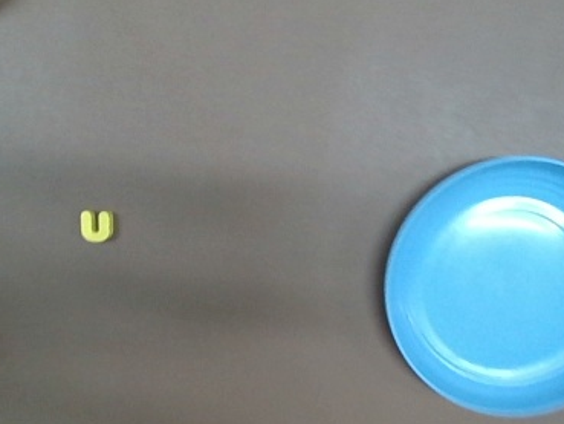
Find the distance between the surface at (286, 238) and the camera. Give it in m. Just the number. 0.470
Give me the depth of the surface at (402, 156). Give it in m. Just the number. 0.455
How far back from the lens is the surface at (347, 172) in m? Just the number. 0.460
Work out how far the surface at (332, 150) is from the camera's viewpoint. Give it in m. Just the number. 0.460
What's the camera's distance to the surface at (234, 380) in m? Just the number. 0.485
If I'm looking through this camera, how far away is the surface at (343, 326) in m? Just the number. 0.471
